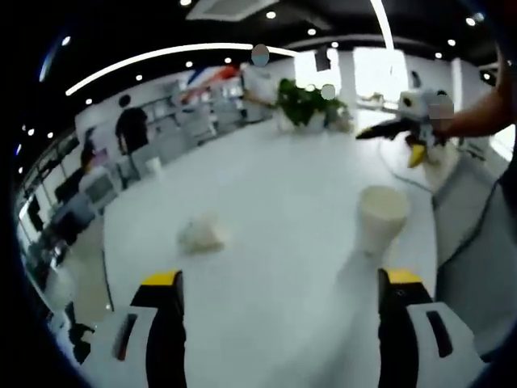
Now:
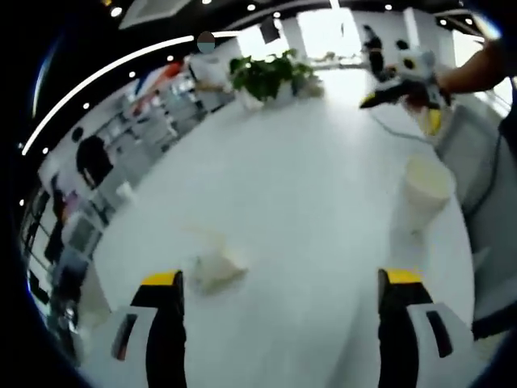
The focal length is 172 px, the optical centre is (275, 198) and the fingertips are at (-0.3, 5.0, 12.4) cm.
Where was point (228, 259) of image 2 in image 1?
[214, 231]
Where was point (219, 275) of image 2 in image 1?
[202, 241]
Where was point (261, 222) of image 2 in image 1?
[251, 216]
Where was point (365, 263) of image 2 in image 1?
[323, 271]
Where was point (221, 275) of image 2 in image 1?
[204, 241]
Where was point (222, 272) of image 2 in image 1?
[206, 239]
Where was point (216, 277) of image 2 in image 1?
[198, 241]
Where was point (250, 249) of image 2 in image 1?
[234, 230]
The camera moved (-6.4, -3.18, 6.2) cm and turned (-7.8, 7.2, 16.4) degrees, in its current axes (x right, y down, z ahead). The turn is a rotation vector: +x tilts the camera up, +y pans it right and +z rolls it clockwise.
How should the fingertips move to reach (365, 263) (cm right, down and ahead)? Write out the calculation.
In image 1: (323, 271)
Lens distortion: too large to triangulate
Depth by eye ≈ 20.0 cm
Right of the camera ≈ 12.3 cm
Down from the camera ≈ 8.9 cm
From the fingertips = (right, down, depth) - fingertips = (12.3, 8.9, 20.0) - (-0.3, 5.0, 12.4) = (12.6, 3.9, 7.6) cm
Between the fingers? no
